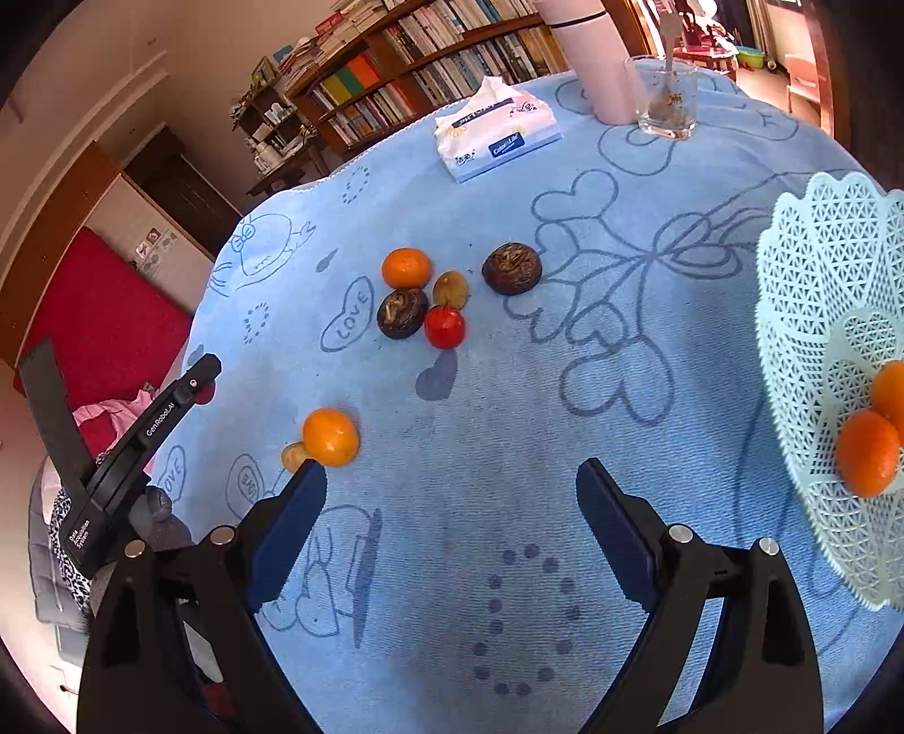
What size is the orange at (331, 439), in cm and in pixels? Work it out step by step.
Actual size ≈ 3.9 cm
Edge pixels: (331, 407), (331, 467)
Size in pixels = 467 - 407 = 60 px
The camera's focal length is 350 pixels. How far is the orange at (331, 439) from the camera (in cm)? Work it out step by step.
Distance = focal length · actual size / size in pixels = 350 · 3.9 / 60 = 22.8 cm
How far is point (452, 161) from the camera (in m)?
0.305
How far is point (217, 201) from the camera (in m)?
4.035
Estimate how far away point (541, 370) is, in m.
0.188
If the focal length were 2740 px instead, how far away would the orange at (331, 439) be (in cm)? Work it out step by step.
Distance = focal length · actual size / size in pixels = 2740 · 3.9 / 60 = 178.1 cm
